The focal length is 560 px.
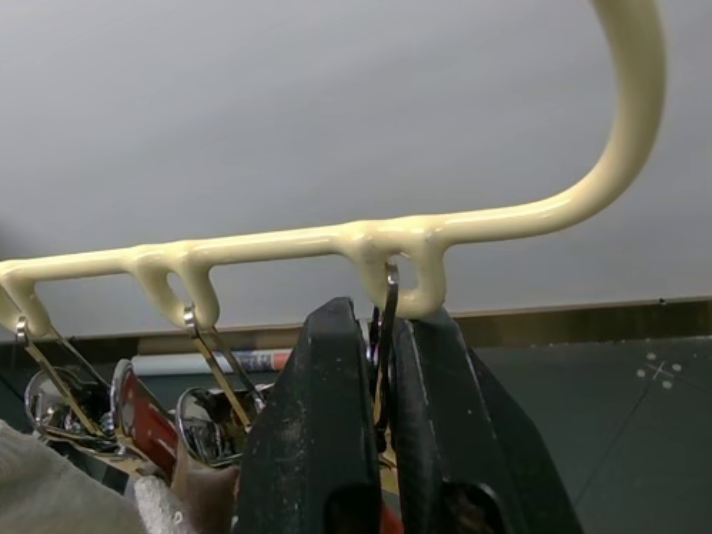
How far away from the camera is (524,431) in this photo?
0.226 feet

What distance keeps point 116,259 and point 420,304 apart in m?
0.06

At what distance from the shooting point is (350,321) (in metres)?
0.09

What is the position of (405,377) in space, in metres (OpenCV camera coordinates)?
(0.007, 0.015, 0.077)

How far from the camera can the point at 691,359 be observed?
3.397 ft

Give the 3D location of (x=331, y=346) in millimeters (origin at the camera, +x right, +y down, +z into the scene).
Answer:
(-4, 11, 80)

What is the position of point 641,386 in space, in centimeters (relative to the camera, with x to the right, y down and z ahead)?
(50.3, 21.0, 101.8)

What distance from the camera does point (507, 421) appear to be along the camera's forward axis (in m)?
0.07

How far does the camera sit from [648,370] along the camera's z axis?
1.04 meters

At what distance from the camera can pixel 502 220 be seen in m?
0.08

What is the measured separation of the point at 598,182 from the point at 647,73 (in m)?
0.01

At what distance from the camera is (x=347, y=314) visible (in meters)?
0.09

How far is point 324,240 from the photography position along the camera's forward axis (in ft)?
0.30

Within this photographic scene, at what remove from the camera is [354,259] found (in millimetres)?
89
